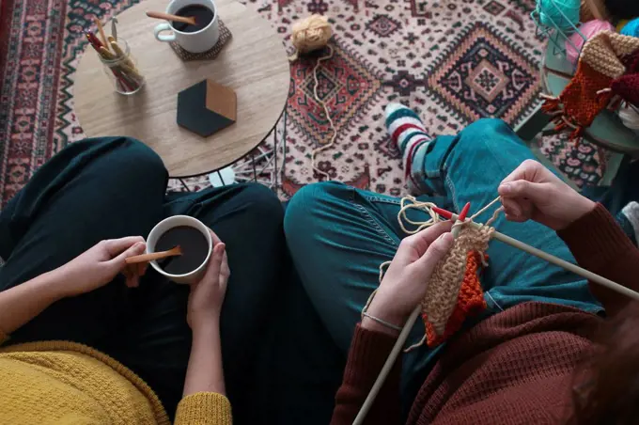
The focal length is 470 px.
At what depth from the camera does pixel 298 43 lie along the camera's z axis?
4.81ft

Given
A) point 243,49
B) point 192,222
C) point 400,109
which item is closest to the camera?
point 192,222

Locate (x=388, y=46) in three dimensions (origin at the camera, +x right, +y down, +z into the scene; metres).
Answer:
(0.23, -0.55, 1.54)

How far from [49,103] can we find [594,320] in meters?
1.60

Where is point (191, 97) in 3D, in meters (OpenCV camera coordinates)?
(-0.28, -0.25, 1.02)

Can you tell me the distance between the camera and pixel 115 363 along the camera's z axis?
70cm

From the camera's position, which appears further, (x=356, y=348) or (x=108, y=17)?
(x=108, y=17)

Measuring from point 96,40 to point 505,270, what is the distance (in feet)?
2.88

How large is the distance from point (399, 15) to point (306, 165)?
0.62m

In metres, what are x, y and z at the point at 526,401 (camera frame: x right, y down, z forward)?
(0.23, 0.21, 0.51)

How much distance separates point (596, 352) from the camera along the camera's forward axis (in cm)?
43

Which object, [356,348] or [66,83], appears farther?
[66,83]

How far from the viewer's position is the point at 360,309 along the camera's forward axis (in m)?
0.81

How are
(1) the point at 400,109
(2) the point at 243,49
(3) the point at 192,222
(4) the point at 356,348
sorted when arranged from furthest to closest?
(1) the point at 400,109
(2) the point at 243,49
(3) the point at 192,222
(4) the point at 356,348

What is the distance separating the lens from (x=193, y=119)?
3.29ft

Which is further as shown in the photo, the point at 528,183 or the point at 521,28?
the point at 521,28

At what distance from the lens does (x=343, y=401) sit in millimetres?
675

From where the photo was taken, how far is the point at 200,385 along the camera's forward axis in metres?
0.72

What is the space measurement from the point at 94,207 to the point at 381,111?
3.07 feet

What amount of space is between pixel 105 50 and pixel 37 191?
31 cm

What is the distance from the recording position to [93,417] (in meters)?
0.56

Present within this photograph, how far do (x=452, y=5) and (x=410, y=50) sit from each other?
23cm

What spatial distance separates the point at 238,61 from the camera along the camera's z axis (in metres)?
1.05
